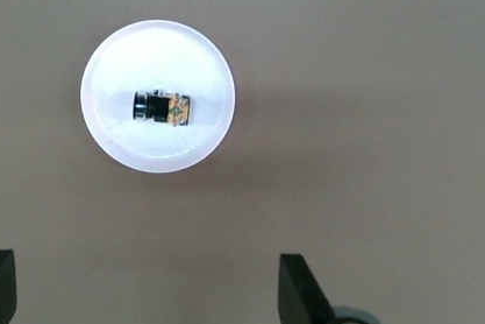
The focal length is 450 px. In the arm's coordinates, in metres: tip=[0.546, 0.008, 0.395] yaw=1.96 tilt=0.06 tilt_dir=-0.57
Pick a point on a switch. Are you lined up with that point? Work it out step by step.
Switch: pixel (161, 105)
Spot straight below the gripper: (184, 104)
Offset right in the image ~ -0.028 m
Offset up in the image ~ -0.002 m
Image right, in the arm's axes = (cos(yaw), sin(yaw)) = (cos(1.96), sin(1.96)) = (-0.379, 0.925)
Image up, in the arm's axes = (-sin(yaw), cos(yaw)) = (-0.925, -0.379)
Move = offset right * image right + offset up * image up = -0.028 * (-0.379, 0.925) + (-0.002) * (-0.925, -0.379) = (0.012, -0.025) m
Target = tip + move = (0.546, 0.008) + (0.012, -0.025) = (0.558, -0.017) m
Length of the move = sqrt(0.012**2 + (-0.025)**2) = 0.028 m
Lined up (within 0.02 m)? 0.028 >= 0.02, so no
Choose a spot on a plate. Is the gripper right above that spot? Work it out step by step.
Plate: pixel (156, 150)
Spot straight below the gripper: (184, 104)
Offset right in the image ~ -0.038 m
Offset up in the image ~ -0.063 m
Image right, in the arm's axes = (cos(yaw), sin(yaw)) = (cos(1.96), sin(1.96)) = (-0.379, 0.925)
Image up, in the arm's axes = (-sin(yaw), cos(yaw)) = (-0.925, -0.379)
Move = offset right * image right + offset up * image up = -0.038 * (-0.379, 0.925) + (-0.063) * (-0.925, -0.379) = (0.073, -0.011) m
Target = tip + move = (0.546, 0.008) + (0.073, -0.011) = (0.619, -0.003) m
Length of the move = sqrt(0.073**2 + (-0.011)**2) = 0.074 m
Lined up (within 0.02 m)? 0.074 >= 0.02, so no
